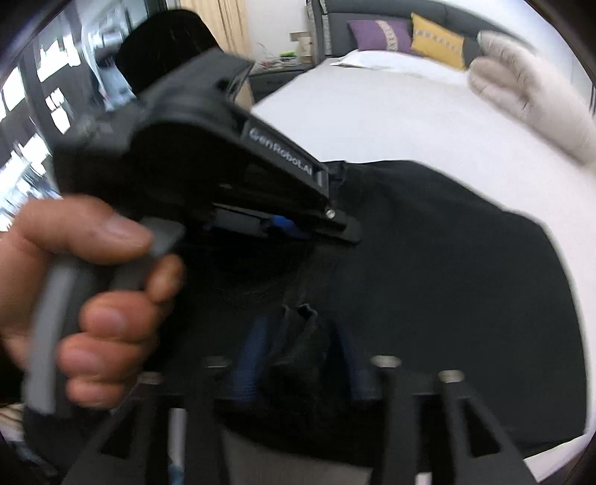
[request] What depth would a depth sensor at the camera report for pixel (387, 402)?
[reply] ~6.3 centimeters.
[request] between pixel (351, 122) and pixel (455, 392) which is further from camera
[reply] Pixel (351, 122).
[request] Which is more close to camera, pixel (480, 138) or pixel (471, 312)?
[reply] Pixel (471, 312).
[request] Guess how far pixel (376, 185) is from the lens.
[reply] ~21.6 centimeters.
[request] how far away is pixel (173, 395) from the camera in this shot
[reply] ~6.6 centimeters.
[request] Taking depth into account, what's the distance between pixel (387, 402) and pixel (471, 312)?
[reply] ~13.3 centimeters.
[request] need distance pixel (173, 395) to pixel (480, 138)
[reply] ~64.3 centimeters.
